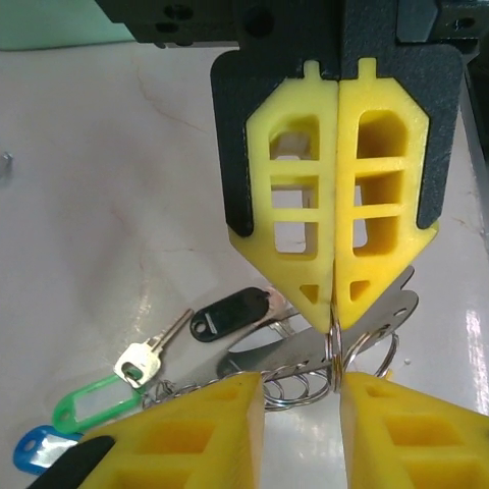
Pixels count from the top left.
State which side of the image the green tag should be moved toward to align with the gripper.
Right.

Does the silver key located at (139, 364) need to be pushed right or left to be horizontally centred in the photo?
Right.

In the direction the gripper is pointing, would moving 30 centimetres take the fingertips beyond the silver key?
Yes.

